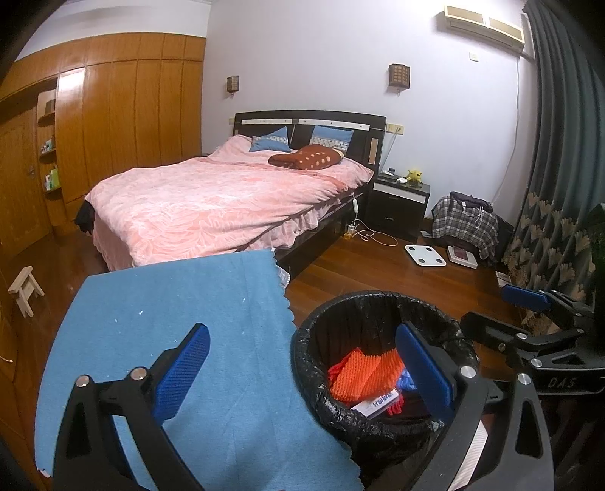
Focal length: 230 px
The distance between the camera and the point at x=242, y=451 comes out to 22 cm.
The camera is separated from the point at x=449, y=252 by 166 cm.
Between the point at x=383, y=219 and the point at x=179, y=157, the one closer to the camera is the point at x=383, y=219.
The point at x=229, y=87 lies at roughly 234 cm from the camera.
The picture puts the point at x=326, y=132 at a depth of 200 cm.
Seen from the camera, the point at x=298, y=290 lies at a depth of 127 cm.
